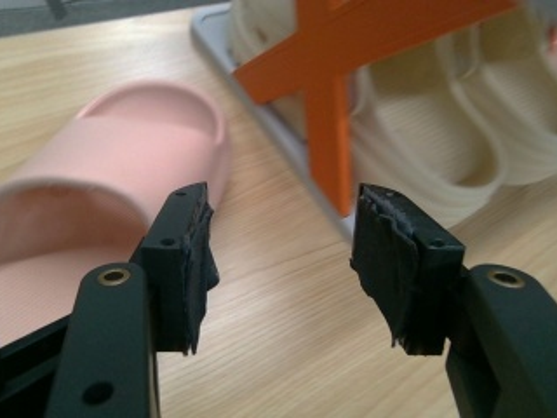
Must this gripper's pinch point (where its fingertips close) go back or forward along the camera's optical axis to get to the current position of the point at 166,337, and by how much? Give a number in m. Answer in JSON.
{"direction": "back", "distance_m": 0.033}

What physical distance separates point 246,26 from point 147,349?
0.283 meters

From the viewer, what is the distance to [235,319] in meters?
0.212

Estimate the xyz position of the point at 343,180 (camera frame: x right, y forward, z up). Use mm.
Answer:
(40, 238, 18)

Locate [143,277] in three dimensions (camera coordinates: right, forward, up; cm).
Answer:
(-2.6, 7.0, -1.3)

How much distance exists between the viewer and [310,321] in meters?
0.223

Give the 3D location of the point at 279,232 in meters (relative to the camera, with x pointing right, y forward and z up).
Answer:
(0.000, 0.248, -0.015)

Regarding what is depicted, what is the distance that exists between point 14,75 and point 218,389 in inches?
10.23

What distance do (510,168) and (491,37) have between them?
4.15 inches

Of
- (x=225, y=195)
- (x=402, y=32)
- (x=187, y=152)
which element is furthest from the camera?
(x=225, y=195)

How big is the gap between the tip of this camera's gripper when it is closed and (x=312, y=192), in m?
0.157

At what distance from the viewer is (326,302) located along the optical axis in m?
0.231

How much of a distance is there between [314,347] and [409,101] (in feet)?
0.595

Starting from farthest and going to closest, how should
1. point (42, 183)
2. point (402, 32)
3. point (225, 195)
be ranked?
point (225, 195) > point (402, 32) > point (42, 183)

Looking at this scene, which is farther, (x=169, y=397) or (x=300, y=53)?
(x=300, y=53)

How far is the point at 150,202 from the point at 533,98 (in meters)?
0.299

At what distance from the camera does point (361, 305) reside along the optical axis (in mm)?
236

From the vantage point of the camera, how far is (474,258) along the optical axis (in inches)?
10.88

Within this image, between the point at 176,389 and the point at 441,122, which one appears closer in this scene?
the point at 176,389

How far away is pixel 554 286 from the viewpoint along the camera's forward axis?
0.923ft

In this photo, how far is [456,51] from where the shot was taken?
0.270 metres

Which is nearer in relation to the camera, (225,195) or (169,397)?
(169,397)

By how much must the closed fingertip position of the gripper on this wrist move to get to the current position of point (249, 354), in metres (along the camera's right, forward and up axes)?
(-0.016, 0.093, -0.077)

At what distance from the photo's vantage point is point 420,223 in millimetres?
86

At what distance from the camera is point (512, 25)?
11.90 inches

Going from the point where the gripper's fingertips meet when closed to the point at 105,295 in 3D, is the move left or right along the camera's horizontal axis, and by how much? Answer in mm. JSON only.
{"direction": "left", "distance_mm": 31}

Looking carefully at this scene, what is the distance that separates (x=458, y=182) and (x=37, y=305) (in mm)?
248
